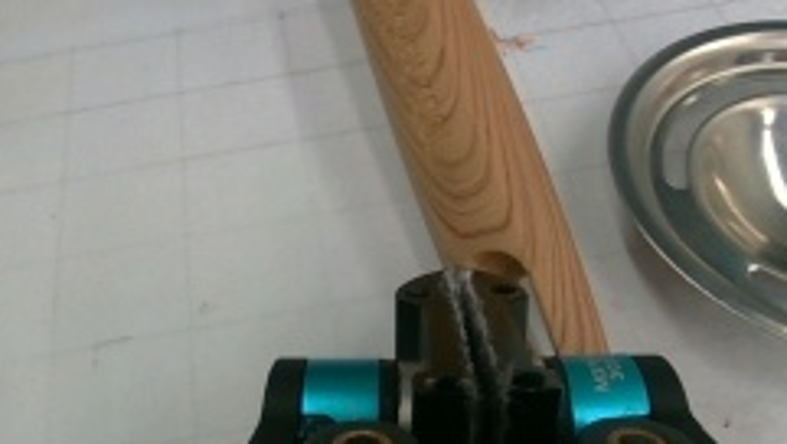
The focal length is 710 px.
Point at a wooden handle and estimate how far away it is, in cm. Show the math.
Pixel: (465, 138)
Endpoints: (405, 157), (521, 113)
Size in pixels = √((521 - 405)² + (157 - 113)²) = 124 px
Actual size ≈ 2.0 cm
Distance from the camera = focal length · actual size / size in pixels = 710 · 2.0 / 124 = 11.5 cm
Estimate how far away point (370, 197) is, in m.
0.134
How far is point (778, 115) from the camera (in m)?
0.125
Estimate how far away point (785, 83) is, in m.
0.129
